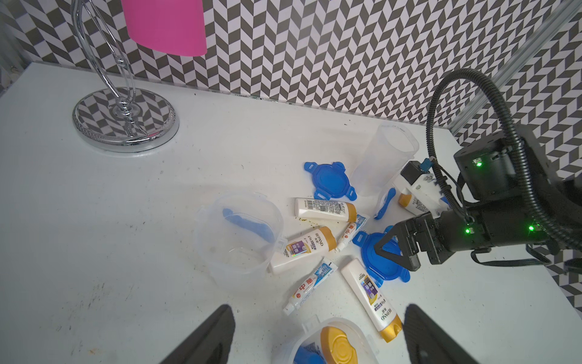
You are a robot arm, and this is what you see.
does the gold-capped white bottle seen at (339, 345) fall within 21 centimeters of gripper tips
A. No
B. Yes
B. Yes
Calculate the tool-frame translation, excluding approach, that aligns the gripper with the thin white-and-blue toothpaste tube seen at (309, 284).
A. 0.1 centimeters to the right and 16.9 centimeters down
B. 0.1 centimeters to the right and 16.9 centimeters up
A. 0.1 centimeters to the right and 16.9 centimeters down
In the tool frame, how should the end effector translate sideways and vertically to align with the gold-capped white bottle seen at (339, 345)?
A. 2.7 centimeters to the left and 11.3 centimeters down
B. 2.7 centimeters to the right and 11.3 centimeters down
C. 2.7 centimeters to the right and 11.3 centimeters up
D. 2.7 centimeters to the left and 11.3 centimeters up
B. 2.7 centimeters to the right and 11.3 centimeters down
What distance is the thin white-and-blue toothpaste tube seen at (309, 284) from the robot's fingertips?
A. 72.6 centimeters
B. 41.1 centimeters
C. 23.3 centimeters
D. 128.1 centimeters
C. 23.3 centimeters
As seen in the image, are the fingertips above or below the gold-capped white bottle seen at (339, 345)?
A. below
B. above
B. above
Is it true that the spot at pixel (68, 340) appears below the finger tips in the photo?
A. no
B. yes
B. yes
